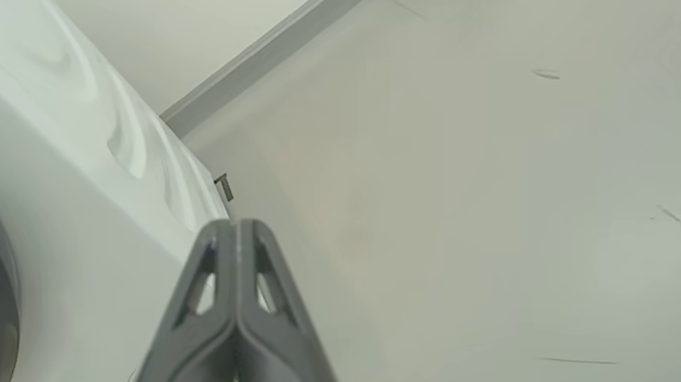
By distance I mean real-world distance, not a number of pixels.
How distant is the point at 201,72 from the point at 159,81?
0.084 meters

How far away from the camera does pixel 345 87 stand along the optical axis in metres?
1.064

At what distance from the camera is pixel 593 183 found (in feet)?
2.240

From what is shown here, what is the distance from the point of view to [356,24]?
1201 millimetres

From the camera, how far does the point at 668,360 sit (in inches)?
20.66

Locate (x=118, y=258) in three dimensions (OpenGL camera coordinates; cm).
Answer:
(-20.8, -6.3, -52.7)

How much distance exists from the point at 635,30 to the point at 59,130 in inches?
27.00

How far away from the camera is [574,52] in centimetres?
83.6

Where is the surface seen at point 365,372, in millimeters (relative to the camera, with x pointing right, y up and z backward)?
(25, -197, -646)

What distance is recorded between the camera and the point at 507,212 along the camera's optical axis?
0.709 m

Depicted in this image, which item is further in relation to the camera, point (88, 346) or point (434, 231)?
point (434, 231)

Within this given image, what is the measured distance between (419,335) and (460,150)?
0.891ft

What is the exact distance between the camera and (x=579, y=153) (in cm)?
72.0

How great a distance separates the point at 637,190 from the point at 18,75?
0.600 meters

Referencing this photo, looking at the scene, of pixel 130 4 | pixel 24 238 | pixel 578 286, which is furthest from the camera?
pixel 130 4

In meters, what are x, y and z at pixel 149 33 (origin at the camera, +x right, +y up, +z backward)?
(-0.352, 0.296, -1.071)

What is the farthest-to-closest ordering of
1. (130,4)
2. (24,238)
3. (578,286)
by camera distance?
1. (130,4)
2. (578,286)
3. (24,238)

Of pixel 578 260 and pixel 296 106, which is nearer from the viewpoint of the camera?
pixel 578 260

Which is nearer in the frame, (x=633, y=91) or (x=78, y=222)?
(x=78, y=222)

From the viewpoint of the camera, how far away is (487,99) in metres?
0.856

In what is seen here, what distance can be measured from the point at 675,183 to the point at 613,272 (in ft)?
0.363

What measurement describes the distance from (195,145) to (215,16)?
265 mm

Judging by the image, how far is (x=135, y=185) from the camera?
0.579m
